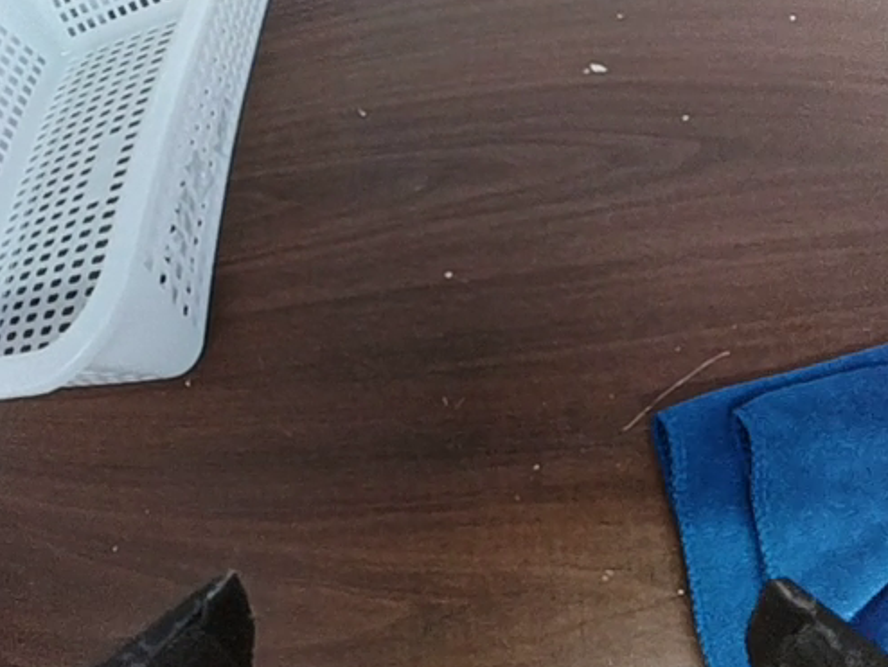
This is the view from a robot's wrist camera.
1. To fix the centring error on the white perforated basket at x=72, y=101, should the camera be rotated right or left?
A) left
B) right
A
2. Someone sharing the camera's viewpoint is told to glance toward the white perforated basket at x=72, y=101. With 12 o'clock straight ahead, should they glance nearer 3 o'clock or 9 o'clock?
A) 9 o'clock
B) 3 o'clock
A
